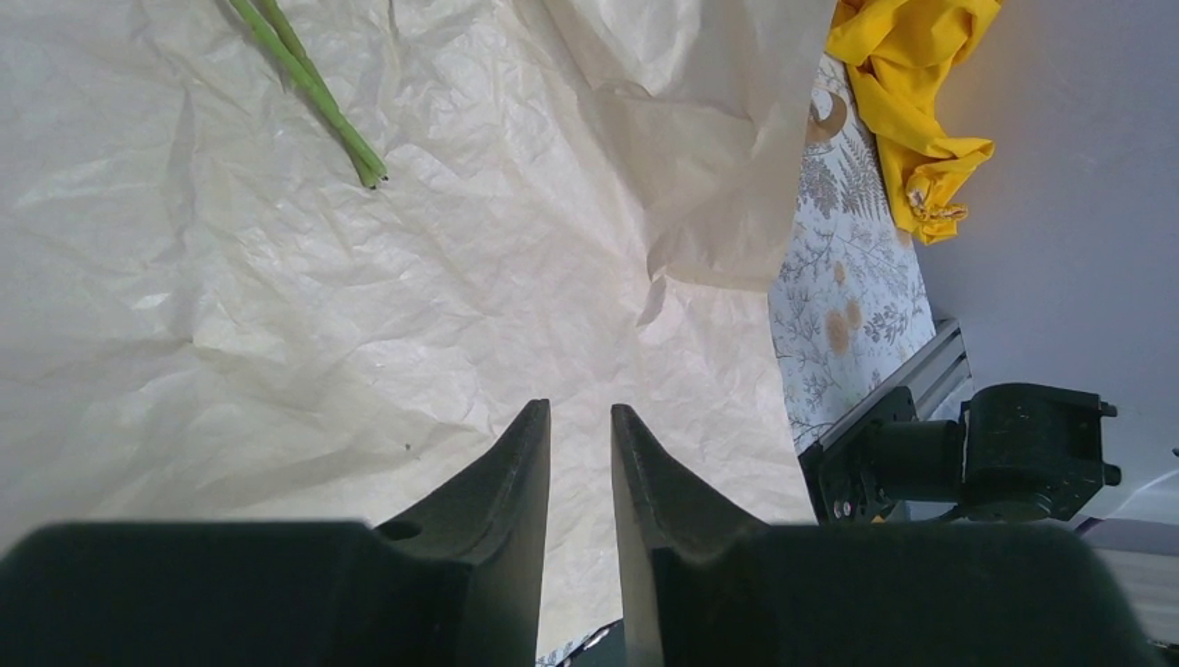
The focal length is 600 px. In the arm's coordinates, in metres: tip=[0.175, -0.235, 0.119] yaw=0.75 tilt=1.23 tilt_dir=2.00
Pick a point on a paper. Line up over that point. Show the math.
Paper: pixel (288, 334)
Spot straight below the gripper: (398, 437)
Offset right in the image ≈ -0.043 m
Offset up in the image ≈ 0.033 m
Image right, in the arm's axes = (cos(yaw), sin(yaw)) = (cos(0.75), sin(0.75)) = (0.732, 0.682)
Image up, in the arm's axes = (-sin(yaw), cos(yaw)) = (-0.682, 0.732)
Move = offset right · image right + offset up · image up = -0.043 · (0.732, 0.682) + 0.033 · (-0.682, 0.732) = (-0.054, -0.005) m
Target = tip + move = (0.175, -0.235) + (-0.054, -0.005) = (0.121, -0.240) m
Length of the move = √((-0.054)² + (-0.005)²) = 0.054 m
Lined up already (within 0.02 m)? 0.054 ≥ 0.02, so no
